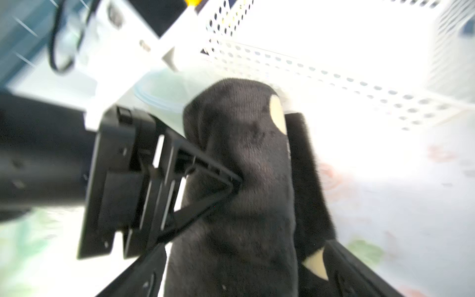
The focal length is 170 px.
What forward advance puts the fingertips level with the cloth seen at (244, 159)? Give it in centimeters. A rough figure will do.
roughly 7cm

